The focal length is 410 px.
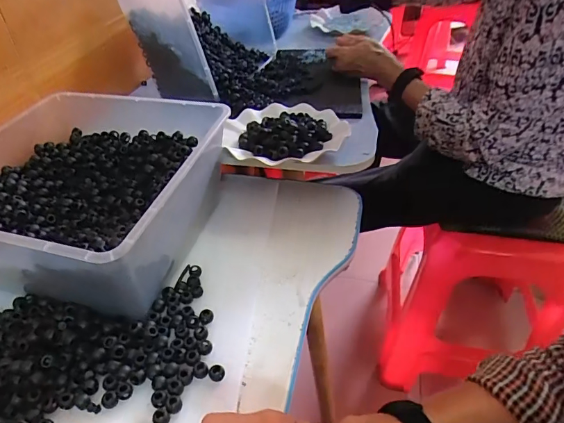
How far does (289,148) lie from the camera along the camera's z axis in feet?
1.87

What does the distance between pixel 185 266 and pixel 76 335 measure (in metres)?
0.15

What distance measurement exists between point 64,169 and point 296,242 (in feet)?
1.17

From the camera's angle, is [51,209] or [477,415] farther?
[51,209]

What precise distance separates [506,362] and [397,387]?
0.76 meters

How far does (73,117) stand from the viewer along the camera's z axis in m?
0.64

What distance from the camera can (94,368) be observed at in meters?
0.40

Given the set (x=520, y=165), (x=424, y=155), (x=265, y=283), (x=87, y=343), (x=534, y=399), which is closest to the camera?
(x=534, y=399)

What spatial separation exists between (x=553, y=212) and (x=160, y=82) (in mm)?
767

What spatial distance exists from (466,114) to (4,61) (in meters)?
0.68

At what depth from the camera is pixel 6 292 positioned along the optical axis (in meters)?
0.48

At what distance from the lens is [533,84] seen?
58.3 cm

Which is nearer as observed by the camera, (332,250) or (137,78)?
(332,250)

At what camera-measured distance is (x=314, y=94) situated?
2.557 feet

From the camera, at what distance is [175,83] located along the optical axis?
776mm

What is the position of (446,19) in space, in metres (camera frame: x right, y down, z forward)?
(0.704, -0.831, 1.871)

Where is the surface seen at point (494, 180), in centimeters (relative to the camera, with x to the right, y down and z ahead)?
(35.1, -5.1, 72.2)

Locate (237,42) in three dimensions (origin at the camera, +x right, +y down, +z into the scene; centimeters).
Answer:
(-10.7, -40.3, 97.8)

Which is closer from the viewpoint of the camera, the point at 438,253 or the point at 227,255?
the point at 227,255

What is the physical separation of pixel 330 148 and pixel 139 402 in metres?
0.38

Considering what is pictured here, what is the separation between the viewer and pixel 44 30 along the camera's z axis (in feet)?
2.00

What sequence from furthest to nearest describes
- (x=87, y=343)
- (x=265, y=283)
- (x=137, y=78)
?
(x=137, y=78), (x=265, y=283), (x=87, y=343)

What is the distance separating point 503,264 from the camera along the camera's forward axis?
79.9 centimetres
